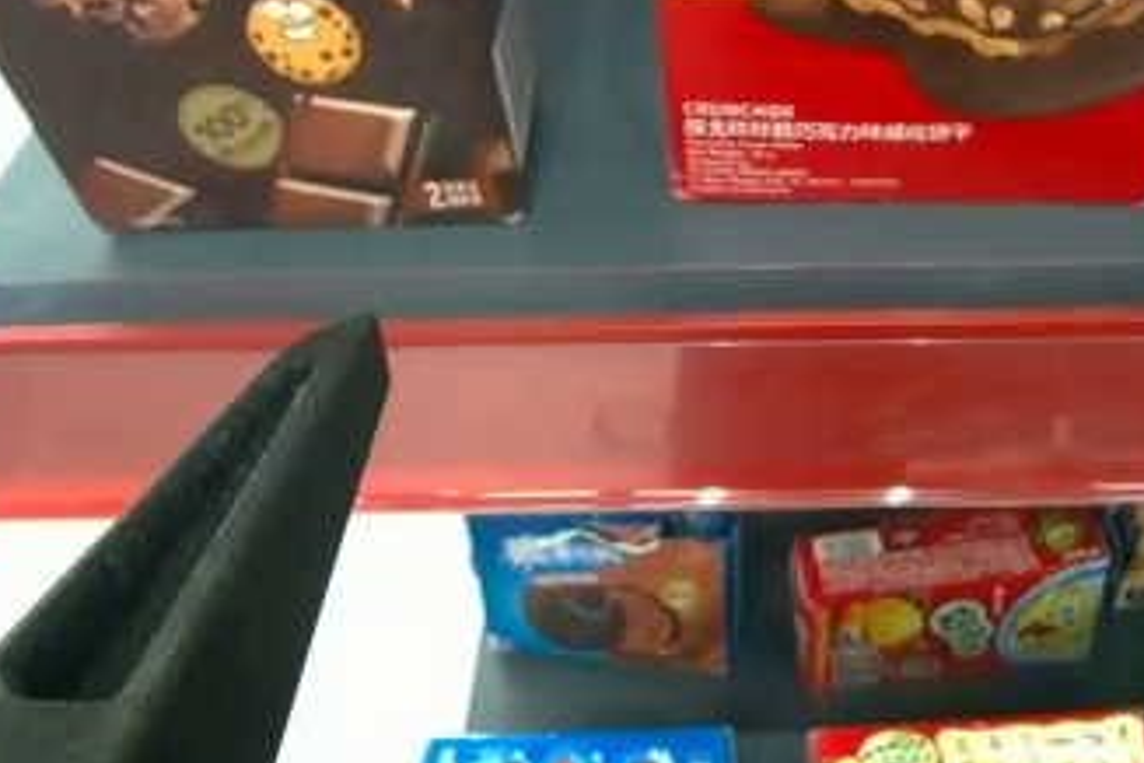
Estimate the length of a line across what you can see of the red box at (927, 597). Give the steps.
Actual size ≈ 14.3 cm
Opposite edges: (794, 610), (1104, 580)
Size in pixels = √((1104 - 794)² + (610 - 580)²) = 311 px
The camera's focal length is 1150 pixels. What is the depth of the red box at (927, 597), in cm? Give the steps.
Distance = focal length · actual size / size in pixels = 1150 · 14.3 / 311 = 52.9 cm
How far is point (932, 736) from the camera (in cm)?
46.2
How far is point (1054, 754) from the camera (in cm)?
45.7
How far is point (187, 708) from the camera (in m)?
0.08
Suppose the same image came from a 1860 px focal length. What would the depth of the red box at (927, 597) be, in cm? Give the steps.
Distance = focal length · actual size / size in pixels = 1860 · 14.3 / 311 = 85.5 cm
